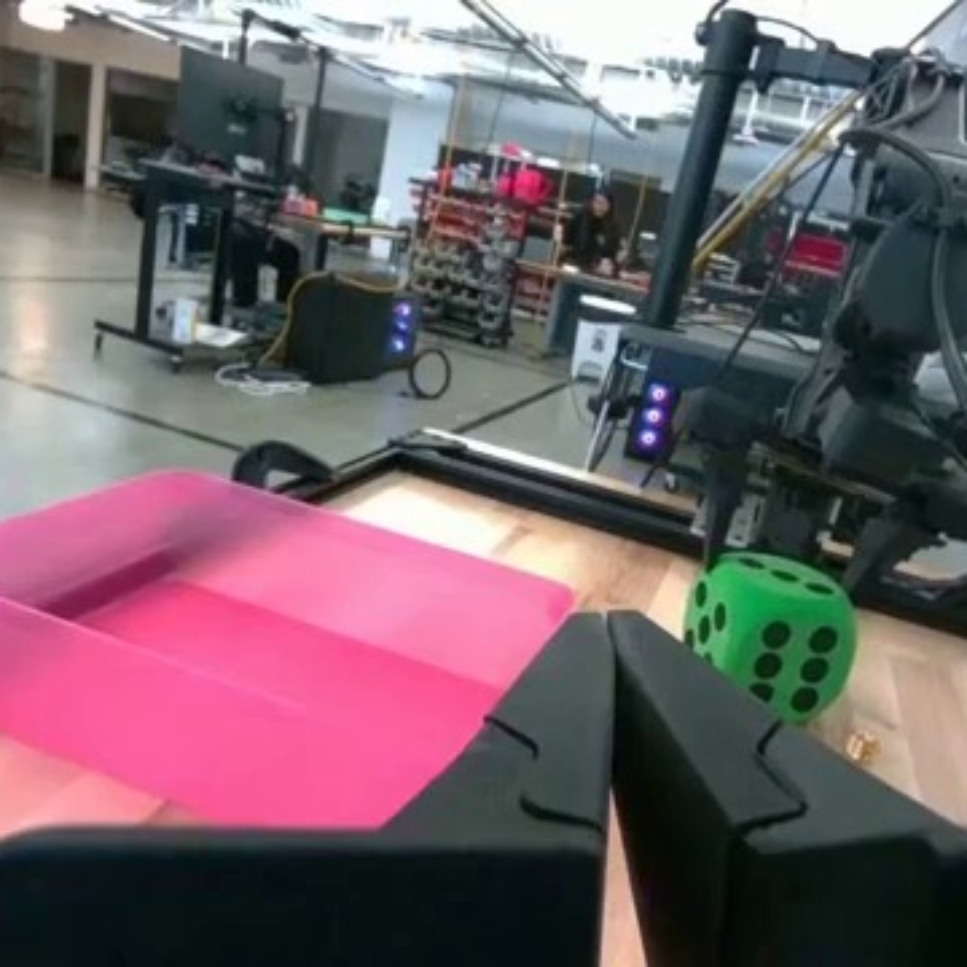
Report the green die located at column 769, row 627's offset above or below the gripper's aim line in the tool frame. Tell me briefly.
Shift 175 millimetres down.
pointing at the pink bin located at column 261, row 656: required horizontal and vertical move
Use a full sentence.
To aim the arm at the pink bin located at column 261, row 656, jog it 153 millimetres left and 184 millimetres down.
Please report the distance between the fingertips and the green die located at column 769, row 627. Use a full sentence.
The Euclidean distance from the gripper fingertips to the green die located at column 769, row 627 is 388 millimetres.
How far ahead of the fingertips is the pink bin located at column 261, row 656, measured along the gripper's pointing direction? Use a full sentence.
The forward offset of the pink bin located at column 261, row 656 from the gripper's fingertips along the tool axis is 306 millimetres.
